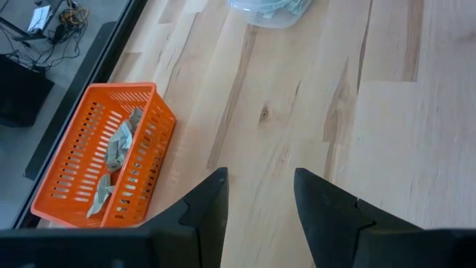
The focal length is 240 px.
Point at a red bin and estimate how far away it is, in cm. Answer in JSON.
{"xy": [104, 164], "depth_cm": 30.1}
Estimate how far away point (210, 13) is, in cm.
34.0
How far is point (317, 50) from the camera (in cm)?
24.9
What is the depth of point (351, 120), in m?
0.210
